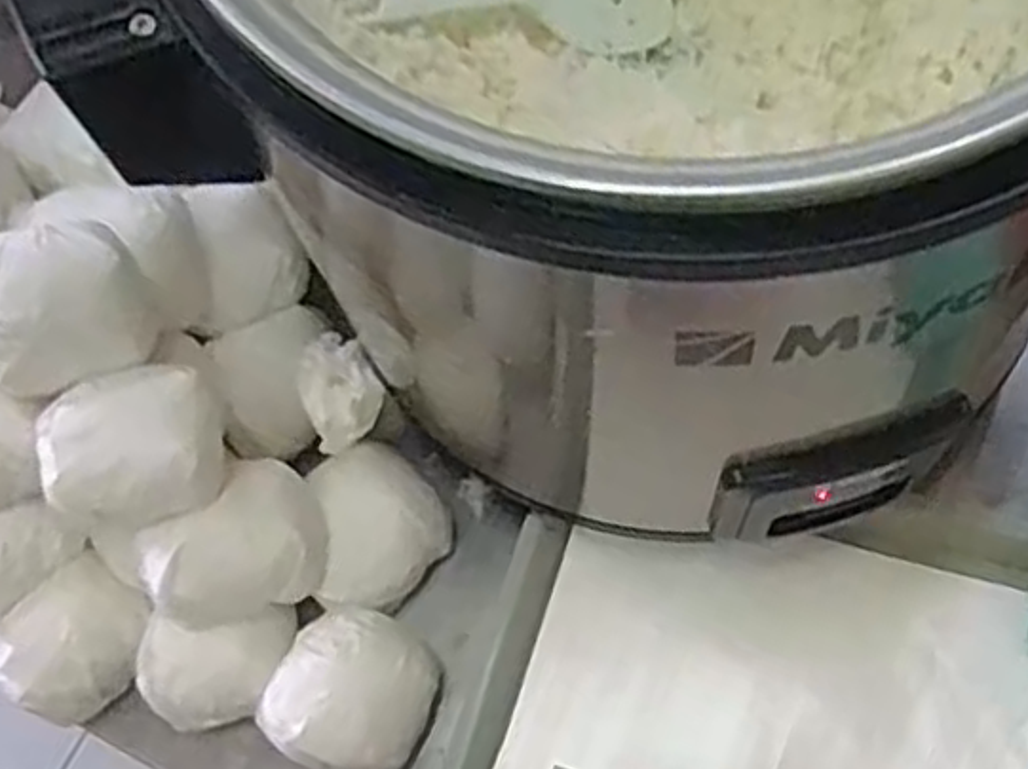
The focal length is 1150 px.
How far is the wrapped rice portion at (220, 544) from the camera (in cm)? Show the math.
Endpoints: (136, 544), (328, 544)
Physical span ≈ 9.5 cm
Apparent span = 328 − 136 = 192 px
Depth = focal length × physical span / apparent span = 1150 × 9.5 / 192 = 56.9 cm
